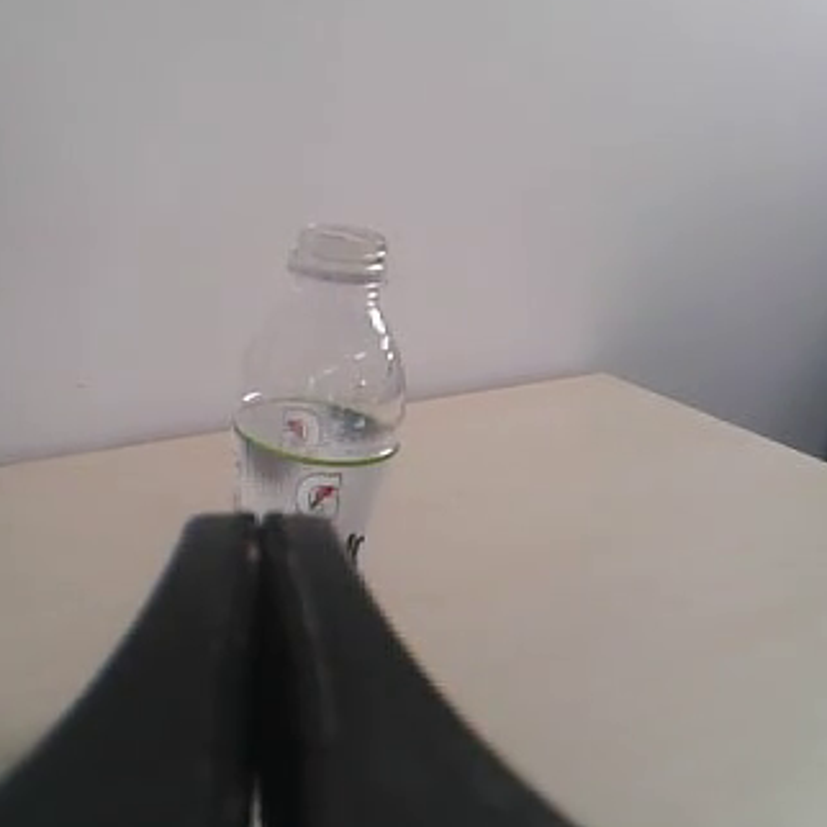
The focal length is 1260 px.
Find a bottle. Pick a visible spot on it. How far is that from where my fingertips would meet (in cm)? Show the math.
Where the fingertips would meet: at (274, 608), depth ≈ 12.0 cm
Bottle: at (322, 407), depth ≈ 50.4 cm
Ahead = object depth - fingertip depth = 50.4 - 12.0 = 38.4 cm
Right of the fingertips ≈ 2.5 cm
Down from the fingertips ≈ 2.2 cm
Total distance = sqrt(ahead^2 + right^2 + down^2) = sqrt(38.4^2 + 2.5^2 + 2.2^2) = 38.5 cm
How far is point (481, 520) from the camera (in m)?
0.746
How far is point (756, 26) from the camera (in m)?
1.070
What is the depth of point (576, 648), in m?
0.611
